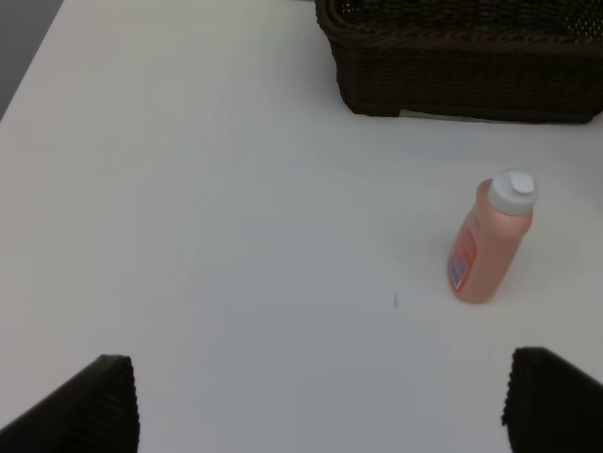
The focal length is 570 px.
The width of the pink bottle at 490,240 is 0.039 meters.
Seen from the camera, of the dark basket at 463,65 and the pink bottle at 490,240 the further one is the dark basket.
